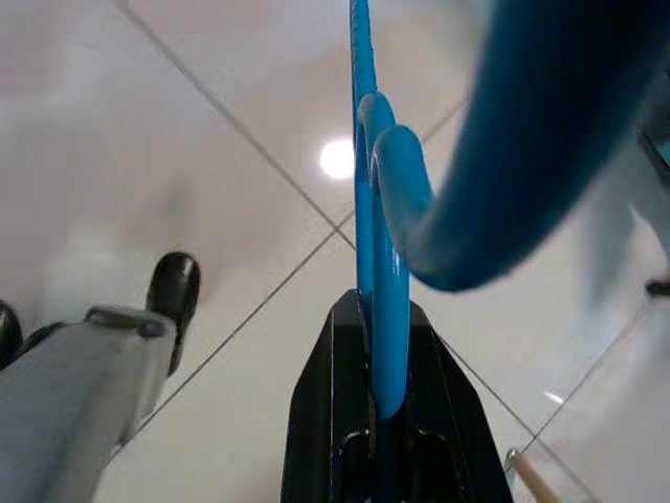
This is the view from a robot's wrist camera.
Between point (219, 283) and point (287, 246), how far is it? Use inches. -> 4.4 inches
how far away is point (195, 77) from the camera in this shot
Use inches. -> 23.0 inches
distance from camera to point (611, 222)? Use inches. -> 31.2 inches
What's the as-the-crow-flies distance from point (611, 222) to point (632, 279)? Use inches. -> 4.7 inches
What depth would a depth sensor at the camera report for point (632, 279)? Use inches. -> 31.8 inches
